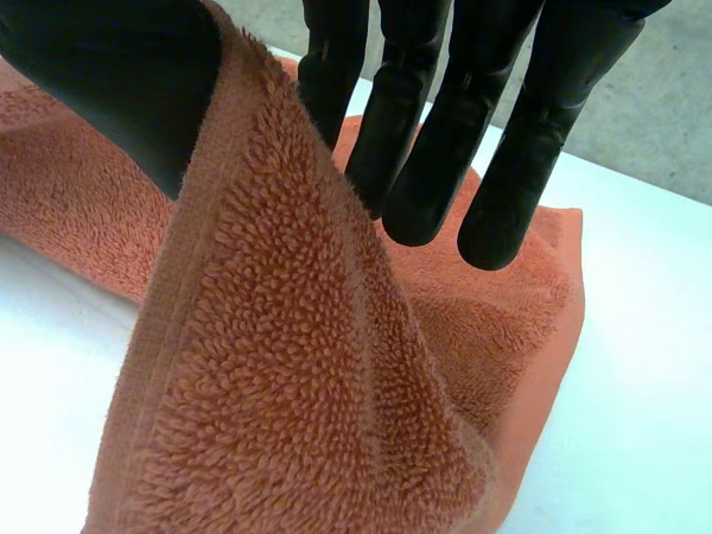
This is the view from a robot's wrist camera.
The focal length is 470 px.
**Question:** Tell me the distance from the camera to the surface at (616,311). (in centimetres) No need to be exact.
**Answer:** 35

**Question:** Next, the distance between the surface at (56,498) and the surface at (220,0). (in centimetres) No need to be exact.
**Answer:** 74

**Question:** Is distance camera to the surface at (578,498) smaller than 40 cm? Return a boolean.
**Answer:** true

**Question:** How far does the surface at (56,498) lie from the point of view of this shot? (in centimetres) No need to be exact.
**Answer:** 18

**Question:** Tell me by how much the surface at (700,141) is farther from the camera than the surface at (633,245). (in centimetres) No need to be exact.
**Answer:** 8

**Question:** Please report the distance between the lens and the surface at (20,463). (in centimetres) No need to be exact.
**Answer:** 19

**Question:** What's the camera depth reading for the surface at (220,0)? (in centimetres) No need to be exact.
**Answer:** 71

